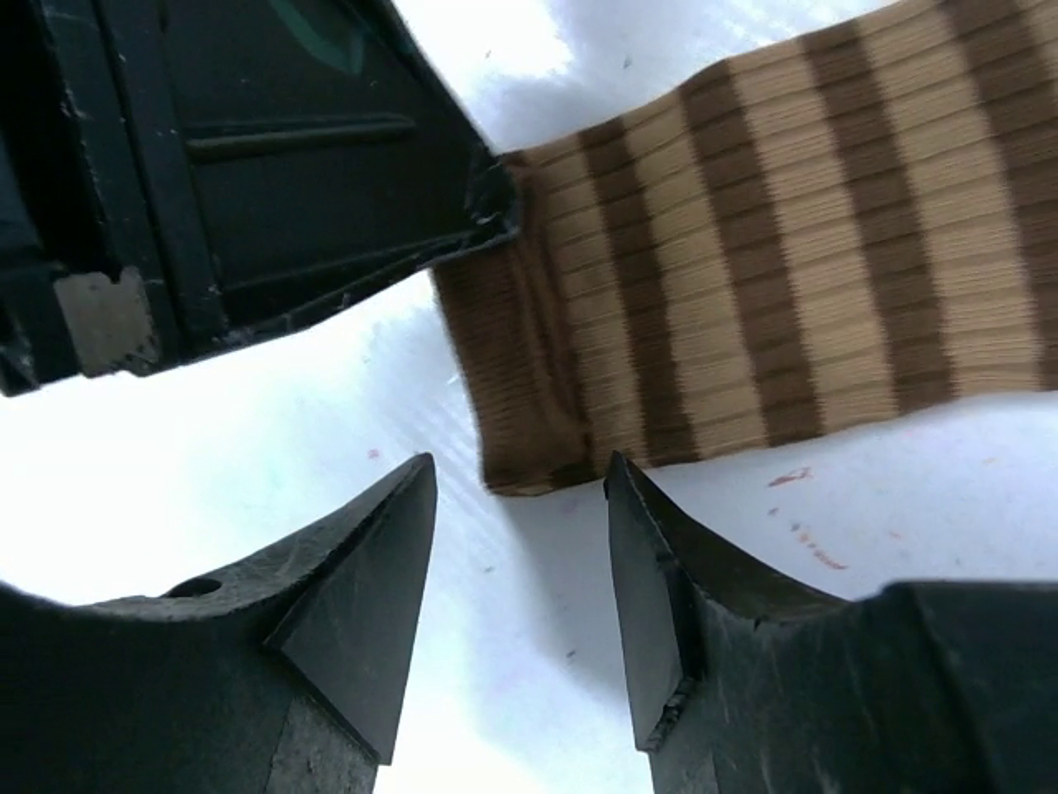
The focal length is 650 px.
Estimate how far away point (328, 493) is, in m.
0.19
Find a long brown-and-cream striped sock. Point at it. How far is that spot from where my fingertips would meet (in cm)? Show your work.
Where the fingertips would meet: at (519, 474), depth ≈ 14.9 cm
Long brown-and-cream striped sock: at (799, 248), depth ≈ 13.4 cm
Ahead = object depth − fingertip depth = 13.4 − 14.9 = -1.5 cm
Right of the fingertips ≈ 5.8 cm
Down from the fingertips ≈ -4.8 cm
Straight-line distance = √(ahead² + right² + down²) = √((-1.5)² + 5.8² + (-4.8)²) = 7.7 cm
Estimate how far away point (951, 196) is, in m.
0.12
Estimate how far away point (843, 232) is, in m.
0.13
